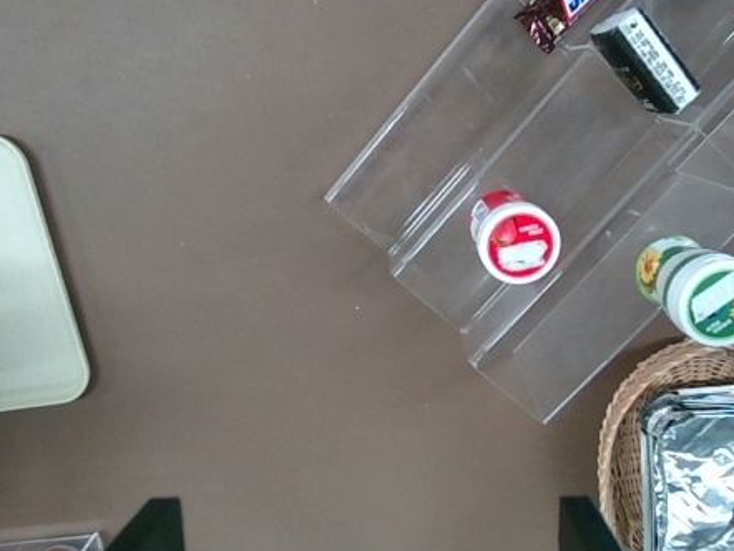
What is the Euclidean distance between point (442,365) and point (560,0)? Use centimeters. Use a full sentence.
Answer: Going straight from point (442,365) to point (560,0) covers 34.3cm.
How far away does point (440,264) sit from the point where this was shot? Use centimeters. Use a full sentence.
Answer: The camera is separated from point (440,264) by 59.5cm.
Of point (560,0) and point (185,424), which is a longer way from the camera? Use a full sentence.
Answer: Of the two, point (560,0) and point (185,424), the farther is point (185,424).
